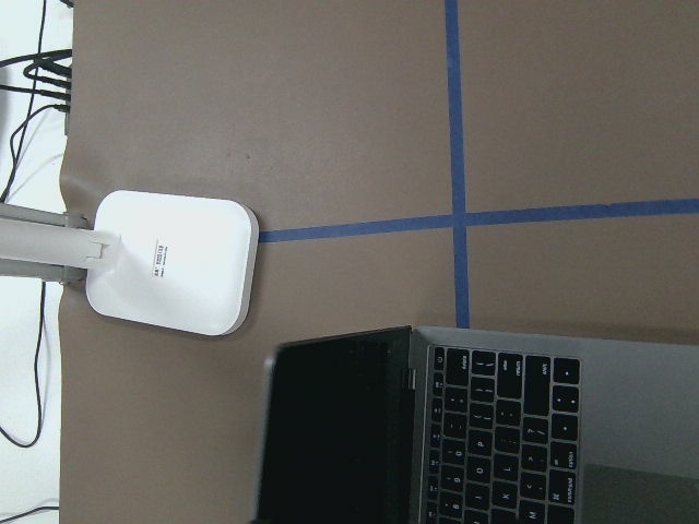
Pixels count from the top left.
Distance of the surface at (398, 219) from the lens?
Answer:
Estimated at 40.9 centimetres.
What distance separates the surface at (194, 277) from the camera?
Answer:
The camera is 44.7 centimetres from the surface at (194, 277).
Between the surface at (63, 371) and the surface at (49, 213), how far is it?
Answer:
15.9 centimetres
camera to the surface at (653, 502) distance pls
Answer:
That's 33.1 centimetres.
Please tell me whether the surface at (595, 283) or the surface at (63, 371) is farther from the camera.
Answer:
The surface at (63, 371) is deeper.
What's the distance between the surface at (398, 219) and the surface at (194, 277)?
Answer:
approx 18.6 centimetres
how far apart the surface at (595, 283) and the surface at (179, 79)
Answer:
I'd say 41.2 centimetres.
what depth is the surface at (179, 79) at
Answer:
Roughly 49.1 centimetres.
